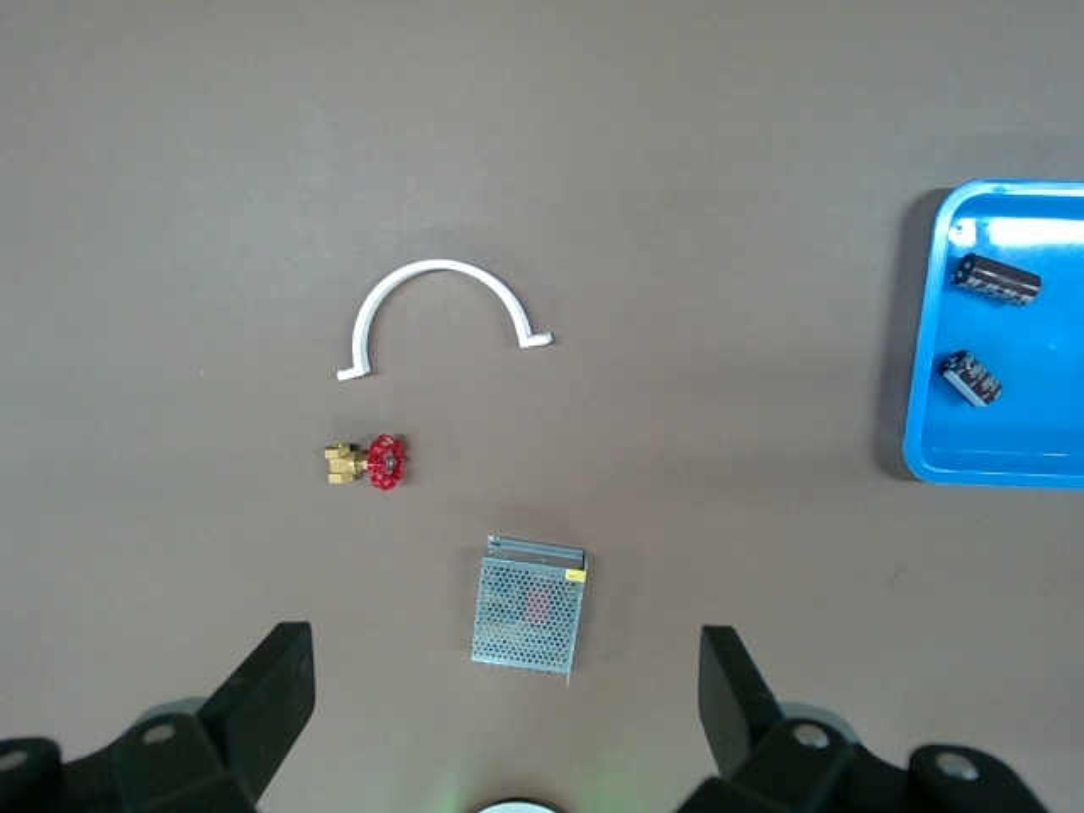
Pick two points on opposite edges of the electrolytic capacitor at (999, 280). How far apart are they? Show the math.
Physical size ≈ 6.8 cm
Edges: (956, 266), (1037, 293)
Size in pixels = sqrt((1037 - 956)^2 + (293 - 266)^2) = 85 px
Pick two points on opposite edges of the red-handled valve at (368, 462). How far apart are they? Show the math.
Physical size ≈ 7.4 cm
Edges: (327, 462), (405, 462)
Size in pixels = 405 - 327 = 78 px
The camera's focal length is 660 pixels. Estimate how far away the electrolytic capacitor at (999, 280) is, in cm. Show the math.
Depth = focal length * physical size / size in pixels = 660 * 6.8 / 85 = 52.8 cm
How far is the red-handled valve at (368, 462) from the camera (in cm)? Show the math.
Depth = focal length * physical size / size in pixels = 660 * 7.4 / 78 = 62.6 cm
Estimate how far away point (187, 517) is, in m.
0.664
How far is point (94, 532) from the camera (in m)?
0.671
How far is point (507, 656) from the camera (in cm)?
64.4
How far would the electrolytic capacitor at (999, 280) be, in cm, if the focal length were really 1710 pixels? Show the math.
Depth = focal length * physical size / size in pixels = 1710 * 6.8 / 85 = 136.8 cm
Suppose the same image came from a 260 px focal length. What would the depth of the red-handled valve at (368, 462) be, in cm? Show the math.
Depth = focal length * physical size / size in pixels = 260 * 7.4 / 78 = 24.7 cm
